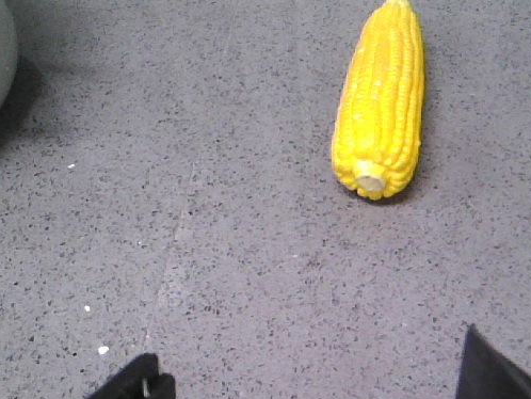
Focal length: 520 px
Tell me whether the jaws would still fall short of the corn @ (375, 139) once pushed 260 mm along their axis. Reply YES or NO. NO
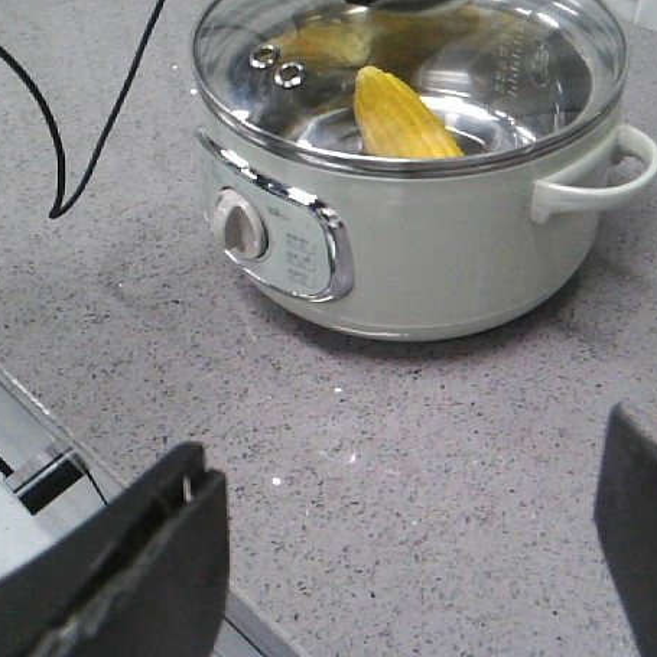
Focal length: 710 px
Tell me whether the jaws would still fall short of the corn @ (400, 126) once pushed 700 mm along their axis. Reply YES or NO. NO
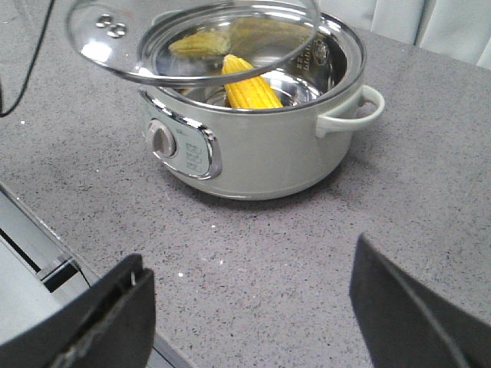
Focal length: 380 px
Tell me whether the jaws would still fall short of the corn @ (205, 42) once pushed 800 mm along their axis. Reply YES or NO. NO
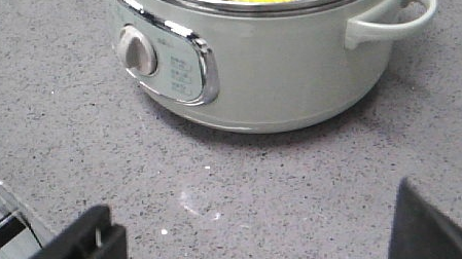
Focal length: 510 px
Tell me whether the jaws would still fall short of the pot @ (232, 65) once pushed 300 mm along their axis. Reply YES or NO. NO
